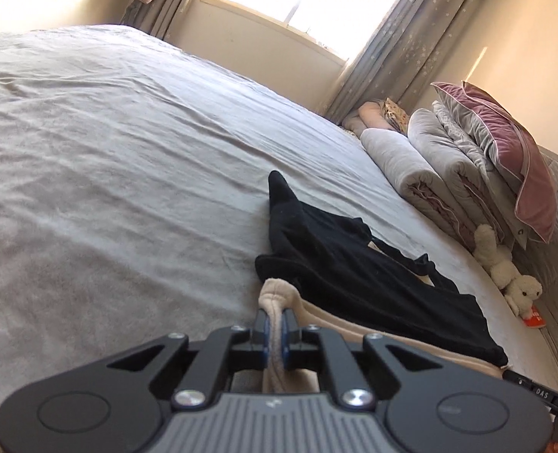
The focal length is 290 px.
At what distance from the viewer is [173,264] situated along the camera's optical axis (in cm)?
16.7

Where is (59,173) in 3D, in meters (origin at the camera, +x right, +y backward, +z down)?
(-0.162, -0.164, -0.043)

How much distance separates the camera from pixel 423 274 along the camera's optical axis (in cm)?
36.9

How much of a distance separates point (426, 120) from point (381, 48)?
1.39 metres

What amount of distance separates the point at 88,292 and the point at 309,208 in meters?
0.26

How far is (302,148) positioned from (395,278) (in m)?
0.40

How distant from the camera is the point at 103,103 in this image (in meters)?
0.29

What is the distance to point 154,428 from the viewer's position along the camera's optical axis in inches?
1.72

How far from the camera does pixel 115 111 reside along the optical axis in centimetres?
29.4

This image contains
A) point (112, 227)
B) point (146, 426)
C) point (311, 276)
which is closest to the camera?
point (146, 426)

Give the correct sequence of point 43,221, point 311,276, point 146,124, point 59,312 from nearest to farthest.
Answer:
point 59,312, point 43,221, point 311,276, point 146,124

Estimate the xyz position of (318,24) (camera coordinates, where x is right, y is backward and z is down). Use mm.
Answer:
(356, -2054, -1800)

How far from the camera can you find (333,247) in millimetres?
258

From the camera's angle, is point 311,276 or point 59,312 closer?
point 59,312

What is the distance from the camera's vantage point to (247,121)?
1.802 ft

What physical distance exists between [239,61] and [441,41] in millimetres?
1832

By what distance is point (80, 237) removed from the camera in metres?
0.14

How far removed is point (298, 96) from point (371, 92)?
631mm

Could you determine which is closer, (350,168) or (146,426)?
(146,426)

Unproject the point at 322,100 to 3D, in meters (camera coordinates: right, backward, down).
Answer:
(0.374, -2.261, -1.077)

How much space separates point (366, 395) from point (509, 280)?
0.89 m

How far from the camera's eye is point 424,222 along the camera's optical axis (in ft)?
2.31

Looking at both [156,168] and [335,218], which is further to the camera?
[335,218]
